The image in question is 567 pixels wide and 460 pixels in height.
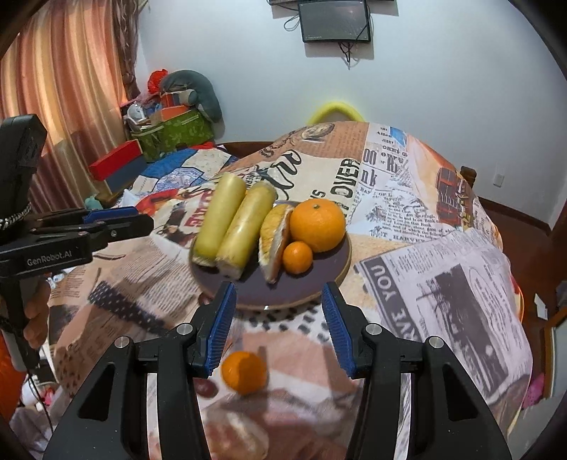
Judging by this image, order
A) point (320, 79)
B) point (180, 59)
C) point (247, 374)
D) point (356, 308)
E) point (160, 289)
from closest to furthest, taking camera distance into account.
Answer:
point (356, 308), point (247, 374), point (160, 289), point (320, 79), point (180, 59)

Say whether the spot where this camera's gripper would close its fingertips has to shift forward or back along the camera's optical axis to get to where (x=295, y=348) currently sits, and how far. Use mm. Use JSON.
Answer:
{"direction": "forward", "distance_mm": 46}

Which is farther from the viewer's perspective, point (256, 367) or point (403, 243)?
point (403, 243)

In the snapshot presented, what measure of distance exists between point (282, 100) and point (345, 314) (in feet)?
4.977

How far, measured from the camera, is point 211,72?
1.264m

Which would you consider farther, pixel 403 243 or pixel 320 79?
pixel 320 79

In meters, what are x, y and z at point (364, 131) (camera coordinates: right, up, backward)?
(0.231, 0.275, -0.504)

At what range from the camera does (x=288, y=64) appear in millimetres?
1081

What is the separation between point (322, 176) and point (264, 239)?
0.254m

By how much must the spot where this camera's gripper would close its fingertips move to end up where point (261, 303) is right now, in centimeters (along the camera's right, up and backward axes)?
(-1.6, -2.7, -6.7)

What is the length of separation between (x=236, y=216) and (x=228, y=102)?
1565 millimetres

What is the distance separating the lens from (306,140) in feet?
1.660

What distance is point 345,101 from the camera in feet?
3.716

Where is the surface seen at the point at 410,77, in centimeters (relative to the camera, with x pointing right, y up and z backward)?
(77.0, 91.3, -84.5)

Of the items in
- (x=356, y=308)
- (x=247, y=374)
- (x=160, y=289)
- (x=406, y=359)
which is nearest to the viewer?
(x=406, y=359)

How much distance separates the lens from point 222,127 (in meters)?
1.590

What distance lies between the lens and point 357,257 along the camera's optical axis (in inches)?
9.48

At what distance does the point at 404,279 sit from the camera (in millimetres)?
211

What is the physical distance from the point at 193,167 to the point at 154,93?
3.963 feet

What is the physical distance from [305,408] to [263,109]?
161.2cm

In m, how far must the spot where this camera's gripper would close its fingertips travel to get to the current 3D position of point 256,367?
0.070

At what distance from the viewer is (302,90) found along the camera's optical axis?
1.182 m

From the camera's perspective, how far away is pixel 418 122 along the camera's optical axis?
3.334ft

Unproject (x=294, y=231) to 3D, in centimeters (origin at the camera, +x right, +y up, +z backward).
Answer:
(1.9, 0.3, -24.6)

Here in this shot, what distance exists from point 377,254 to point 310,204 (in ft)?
0.327

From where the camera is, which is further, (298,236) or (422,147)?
(422,147)

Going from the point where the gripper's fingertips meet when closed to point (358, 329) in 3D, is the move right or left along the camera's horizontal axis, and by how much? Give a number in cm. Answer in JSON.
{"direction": "right", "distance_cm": 3.1}
